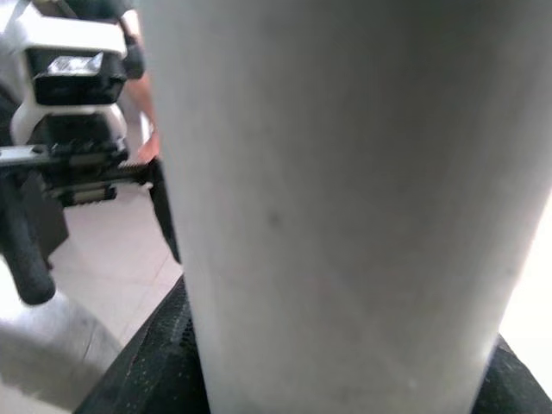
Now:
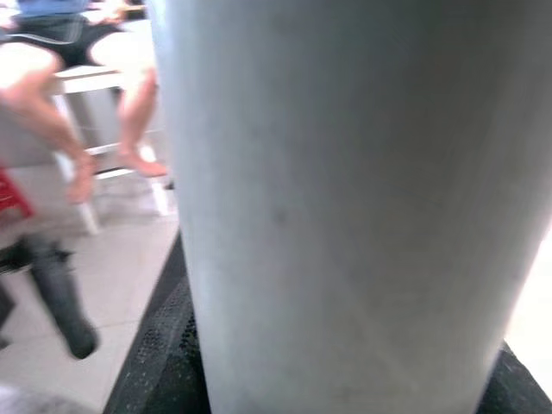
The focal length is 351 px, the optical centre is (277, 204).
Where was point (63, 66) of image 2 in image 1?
hidden
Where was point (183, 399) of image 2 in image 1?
on the gripper
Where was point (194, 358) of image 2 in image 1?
on the gripper
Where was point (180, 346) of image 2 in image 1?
on the gripper
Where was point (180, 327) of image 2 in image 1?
on the gripper
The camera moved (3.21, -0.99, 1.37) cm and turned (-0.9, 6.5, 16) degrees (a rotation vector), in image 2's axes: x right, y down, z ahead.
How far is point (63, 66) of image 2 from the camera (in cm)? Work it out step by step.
Same point in image 1: hidden, so can't triangulate
Estimated depth ≈ 97.7 cm
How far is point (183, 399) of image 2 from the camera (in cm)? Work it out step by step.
Same point in image 1: it moves with the camera, so can't triangulate
Estimated depth ≈ 5.8 cm
